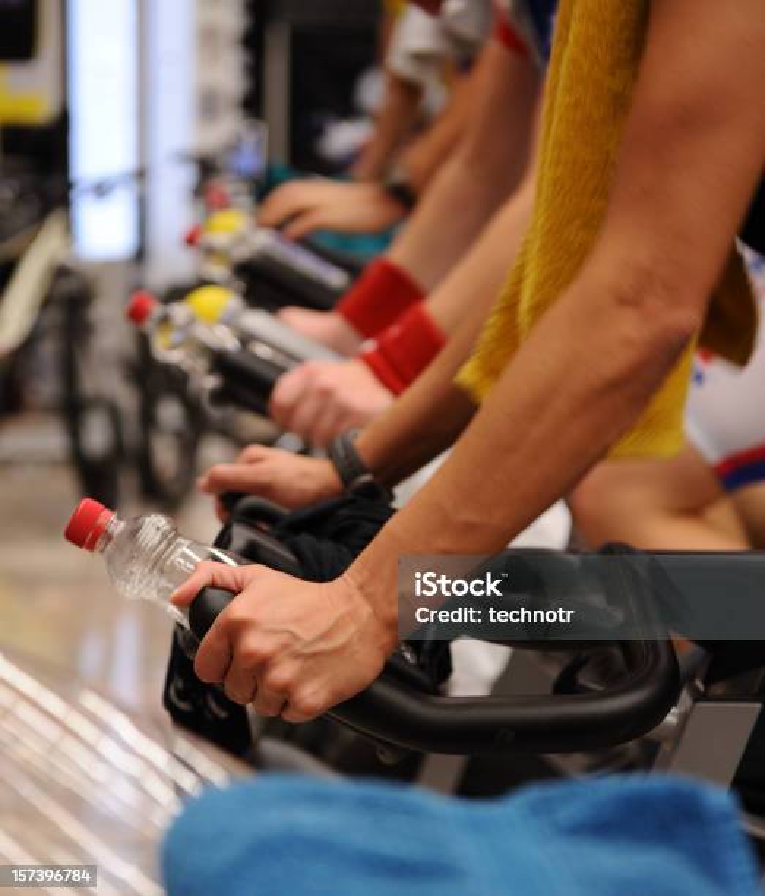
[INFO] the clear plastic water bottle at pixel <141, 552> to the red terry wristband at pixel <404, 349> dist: 0.5m.
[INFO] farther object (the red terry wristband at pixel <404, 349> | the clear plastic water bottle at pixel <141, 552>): The red terry wristband.
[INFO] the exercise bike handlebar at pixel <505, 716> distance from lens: 1.4m.
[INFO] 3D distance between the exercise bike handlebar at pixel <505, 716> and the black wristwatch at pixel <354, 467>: 0.4m.
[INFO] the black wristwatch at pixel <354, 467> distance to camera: 1.7m.
